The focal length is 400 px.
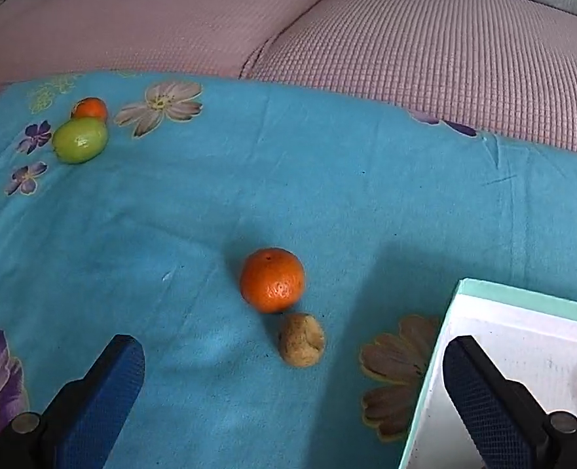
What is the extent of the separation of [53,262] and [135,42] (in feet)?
1.176

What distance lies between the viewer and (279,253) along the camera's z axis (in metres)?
0.214

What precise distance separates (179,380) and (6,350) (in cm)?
12.3

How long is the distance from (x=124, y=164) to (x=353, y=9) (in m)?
0.374

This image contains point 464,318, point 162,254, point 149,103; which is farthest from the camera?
point 149,103

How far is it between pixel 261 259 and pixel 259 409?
0.253ft

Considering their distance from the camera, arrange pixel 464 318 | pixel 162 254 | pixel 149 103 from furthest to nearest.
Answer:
pixel 149 103 > pixel 162 254 > pixel 464 318

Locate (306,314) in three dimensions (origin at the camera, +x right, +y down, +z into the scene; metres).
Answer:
(0.009, 0.040, 0.197)

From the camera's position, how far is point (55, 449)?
62 millimetres

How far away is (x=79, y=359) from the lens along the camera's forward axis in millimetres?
201

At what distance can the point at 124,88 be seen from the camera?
36.9 cm

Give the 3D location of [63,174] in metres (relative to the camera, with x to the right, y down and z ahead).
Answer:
(-0.191, -0.051, 0.302)

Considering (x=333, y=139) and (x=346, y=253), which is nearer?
(x=346, y=253)

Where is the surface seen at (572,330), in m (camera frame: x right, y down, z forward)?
(0.155, 0.053, 0.176)

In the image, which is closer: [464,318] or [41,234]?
[464,318]

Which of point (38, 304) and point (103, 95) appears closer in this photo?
point (38, 304)

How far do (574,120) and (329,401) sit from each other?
0.353 metres

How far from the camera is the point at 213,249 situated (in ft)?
0.804

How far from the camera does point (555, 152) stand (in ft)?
0.912

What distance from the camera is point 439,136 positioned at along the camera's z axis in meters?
0.292

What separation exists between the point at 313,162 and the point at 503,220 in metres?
0.139

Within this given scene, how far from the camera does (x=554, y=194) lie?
24.8 cm

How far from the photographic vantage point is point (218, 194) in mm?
271
